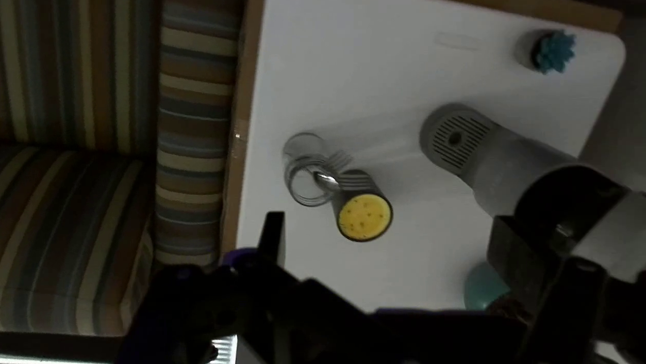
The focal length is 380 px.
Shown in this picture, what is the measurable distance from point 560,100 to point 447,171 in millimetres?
227

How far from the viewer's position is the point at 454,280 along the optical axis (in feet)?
2.63

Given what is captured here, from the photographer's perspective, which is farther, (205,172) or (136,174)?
(136,174)

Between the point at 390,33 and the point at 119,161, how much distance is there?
0.62 meters

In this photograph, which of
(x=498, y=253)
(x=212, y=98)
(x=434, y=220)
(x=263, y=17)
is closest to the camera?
(x=498, y=253)

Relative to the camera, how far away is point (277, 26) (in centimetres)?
56.2

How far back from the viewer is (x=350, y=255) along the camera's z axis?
0.74 m

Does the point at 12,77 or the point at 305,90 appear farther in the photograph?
the point at 12,77

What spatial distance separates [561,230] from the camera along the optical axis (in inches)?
13.76

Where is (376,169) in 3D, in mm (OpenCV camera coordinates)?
(95, -22, 676)

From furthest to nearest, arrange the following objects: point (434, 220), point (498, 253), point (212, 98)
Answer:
point (434, 220) → point (212, 98) → point (498, 253)

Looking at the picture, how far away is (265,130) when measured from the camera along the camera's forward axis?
0.62 metres

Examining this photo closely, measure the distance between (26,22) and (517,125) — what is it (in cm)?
94.0

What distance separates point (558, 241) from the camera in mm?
352

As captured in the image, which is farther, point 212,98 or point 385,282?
point 385,282

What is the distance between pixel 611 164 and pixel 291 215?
734 millimetres

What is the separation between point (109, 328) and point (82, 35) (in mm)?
560

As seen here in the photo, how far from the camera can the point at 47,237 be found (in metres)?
0.66

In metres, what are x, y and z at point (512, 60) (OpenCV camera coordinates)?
(0.312, -0.200, 0.627)

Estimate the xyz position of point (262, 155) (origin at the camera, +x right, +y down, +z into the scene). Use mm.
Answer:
(-103, -45, 640)

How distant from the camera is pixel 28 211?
0.68 metres

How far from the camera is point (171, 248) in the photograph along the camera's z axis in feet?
2.46

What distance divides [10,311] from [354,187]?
0.59 metres
